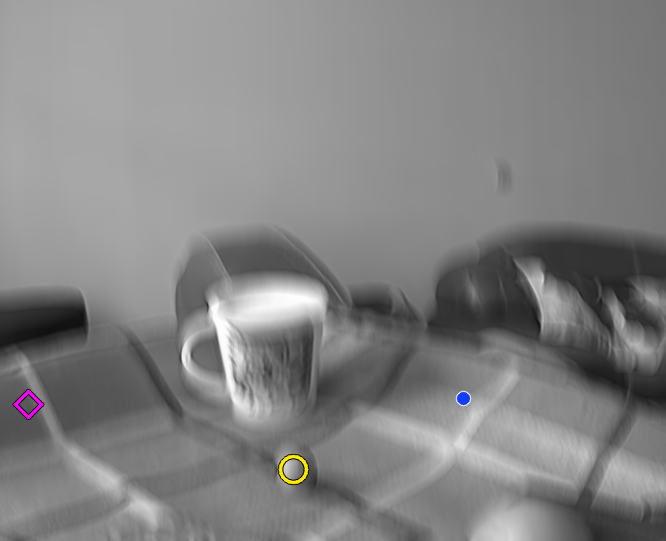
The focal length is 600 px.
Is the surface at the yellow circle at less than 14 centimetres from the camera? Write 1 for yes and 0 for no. 0
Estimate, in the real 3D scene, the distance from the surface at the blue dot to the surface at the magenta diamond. 34.6 centimetres
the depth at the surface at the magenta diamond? Looks like 41.3 centimetres.
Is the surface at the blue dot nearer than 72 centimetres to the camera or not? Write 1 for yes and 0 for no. 1
